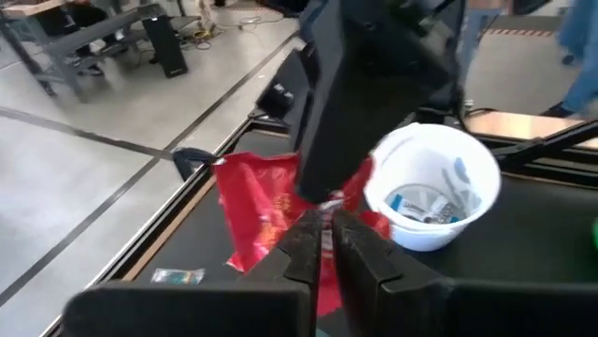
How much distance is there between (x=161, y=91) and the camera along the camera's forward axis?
9.712ft

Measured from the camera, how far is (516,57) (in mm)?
2591

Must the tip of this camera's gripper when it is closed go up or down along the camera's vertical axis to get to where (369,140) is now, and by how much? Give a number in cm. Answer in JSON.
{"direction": "up", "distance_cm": 3.1}

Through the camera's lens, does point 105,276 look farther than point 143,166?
No

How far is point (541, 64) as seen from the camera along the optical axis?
246.2cm

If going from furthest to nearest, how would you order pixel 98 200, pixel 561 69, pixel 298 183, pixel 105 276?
pixel 561 69 → pixel 98 200 → pixel 105 276 → pixel 298 183

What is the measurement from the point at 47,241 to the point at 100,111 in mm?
1524

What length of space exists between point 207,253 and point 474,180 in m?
0.39

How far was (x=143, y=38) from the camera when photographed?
11.791 feet

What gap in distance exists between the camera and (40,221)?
184.1 centimetres

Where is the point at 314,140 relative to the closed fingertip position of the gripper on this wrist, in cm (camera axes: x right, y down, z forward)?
(-0.5, -3.1, 0.7)

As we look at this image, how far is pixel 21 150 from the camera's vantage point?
2494 millimetres

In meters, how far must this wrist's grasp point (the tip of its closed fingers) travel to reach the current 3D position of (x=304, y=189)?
0.02

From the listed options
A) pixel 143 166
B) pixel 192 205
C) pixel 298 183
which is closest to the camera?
pixel 298 183

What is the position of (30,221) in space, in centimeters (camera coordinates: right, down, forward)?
(-167.7, 31.1, 185.4)

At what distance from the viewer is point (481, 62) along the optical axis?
2.61 metres

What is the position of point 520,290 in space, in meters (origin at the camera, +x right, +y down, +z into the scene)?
(0.026, 0.014, 0.035)

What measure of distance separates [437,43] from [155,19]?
11.173ft

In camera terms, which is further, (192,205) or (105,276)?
(192,205)

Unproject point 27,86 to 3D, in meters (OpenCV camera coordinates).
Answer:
(-3.171, -0.979, 3.472)

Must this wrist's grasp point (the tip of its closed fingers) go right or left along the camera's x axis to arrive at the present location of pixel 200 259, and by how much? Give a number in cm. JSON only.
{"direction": "left", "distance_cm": 16.1}

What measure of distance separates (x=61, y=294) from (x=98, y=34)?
8.619 ft

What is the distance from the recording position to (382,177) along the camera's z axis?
424 mm

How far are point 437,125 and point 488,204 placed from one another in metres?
0.13

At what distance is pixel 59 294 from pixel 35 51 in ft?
9.72

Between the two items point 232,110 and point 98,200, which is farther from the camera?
point 232,110

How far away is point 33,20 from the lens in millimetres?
2534
